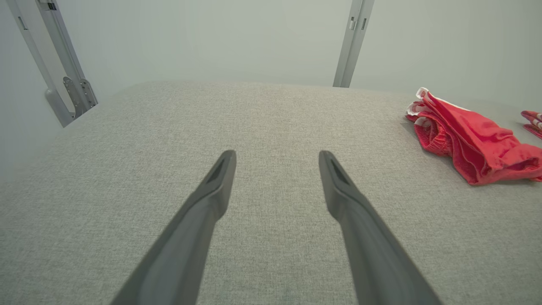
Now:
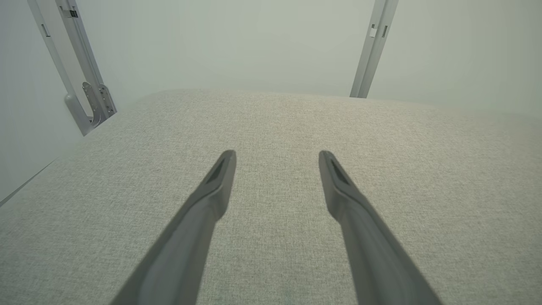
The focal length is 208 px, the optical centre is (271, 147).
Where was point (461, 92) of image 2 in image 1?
[438, 82]
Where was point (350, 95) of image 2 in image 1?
[333, 84]
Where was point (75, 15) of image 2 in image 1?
[53, 8]
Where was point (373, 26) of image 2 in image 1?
[353, 19]
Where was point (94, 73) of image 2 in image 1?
[74, 67]
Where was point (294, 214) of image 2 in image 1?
[270, 187]
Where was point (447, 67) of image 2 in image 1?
[423, 58]
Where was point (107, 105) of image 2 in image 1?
[89, 100]
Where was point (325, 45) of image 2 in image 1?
[307, 37]
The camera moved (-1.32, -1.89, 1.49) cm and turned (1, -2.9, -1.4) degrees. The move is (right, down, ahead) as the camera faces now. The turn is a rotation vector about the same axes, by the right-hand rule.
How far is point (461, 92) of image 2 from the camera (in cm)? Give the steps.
Same point in image 1: (438, 82)
Lens distortion: too large to triangulate
Estimated depth ≈ 76.6 cm
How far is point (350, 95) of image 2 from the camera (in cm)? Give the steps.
Same point in image 1: (333, 84)
Lens distortion: small
With the camera's turn undone = (333, 84) rotated by (-1, 2.9, 1.4) degrees = (346, 89)
Parallax in y = 89 - 95 = -6 px, too small to triangulate
Estimated depth ≈ 78.5 cm
